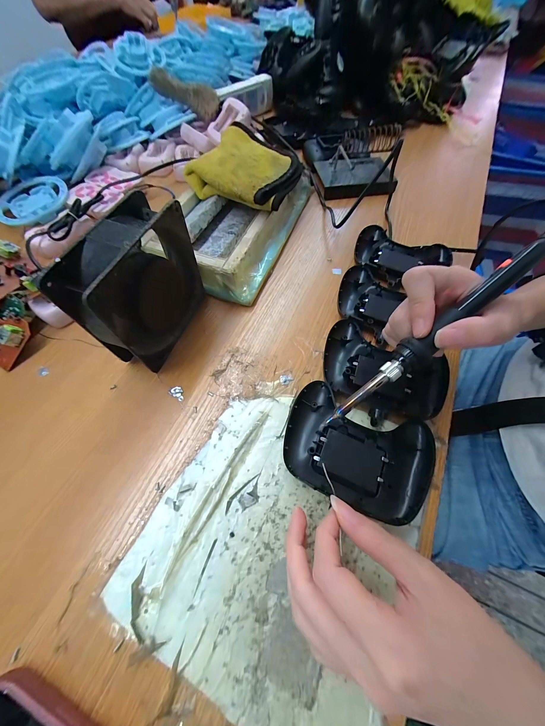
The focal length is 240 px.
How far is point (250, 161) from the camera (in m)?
0.314
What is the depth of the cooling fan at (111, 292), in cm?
22.3
